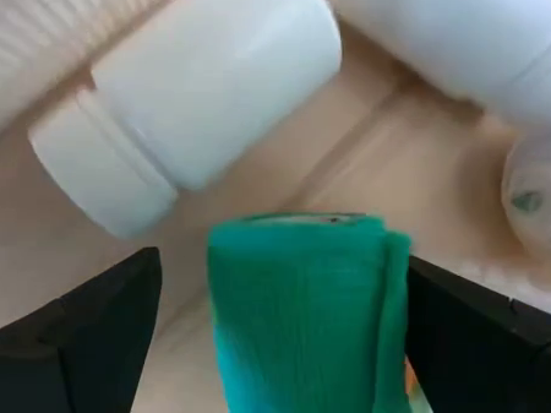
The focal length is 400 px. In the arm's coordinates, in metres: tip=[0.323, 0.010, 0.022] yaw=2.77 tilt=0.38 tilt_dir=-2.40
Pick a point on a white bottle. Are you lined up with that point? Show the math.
White bottle: pixel (197, 94)
Where the gripper would land: (272, 266)
Error right in the picture: about -0.022 m
Error up in the picture: about 0.042 m
Picture right, in the arm's axes = (cos(yaw), sin(yaw)) = (cos(2.77), sin(2.77)) = (-0.932, 0.363)
Picture up, in the arm's axes = (-sin(yaw), cos(yaw)) = (-0.363, -0.932)
Move = error right * picture right + error up * picture up = -0.022 * (-0.932, 0.363) + 0.042 * (-0.363, -0.932) = (0.005, -0.047) m
New position = tip + move = (0.323, 0.010) + (0.005, -0.047) = (0.328, -0.037) m
Length of the move = sqrt(0.005^2 + (-0.047)^2) = 0.047 m
Lined up (within 0.02 m)? 0.047 >= 0.02, so no
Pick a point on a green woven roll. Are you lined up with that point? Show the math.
Green woven roll: pixel (312, 309)
Where the gripper would land: (272, 266)
Error right in the picture: about 0.002 m
Error up in the picture: about -0.006 m
Picture right, in the arm's axes = (cos(yaw), sin(yaw)) = (cos(2.77), sin(2.77)) = (-0.932, 0.363)
Picture up, in the arm's axes = (-sin(yaw), cos(yaw)) = (-0.363, -0.932)
Move = error right * picture right + error up * picture up = 0.002 * (-0.932, 0.363) + (-0.006) * (-0.363, -0.932) = (0.000, 0.006) m
New position = tip + move = (0.323, 0.010) + (0.000, 0.006) = (0.323, 0.016) m
Length of the move = sqrt(0.000^2 + 0.006^2) = 0.006 m
Lined up (within 0.02 m)? 0.006 < 0.02, so yes
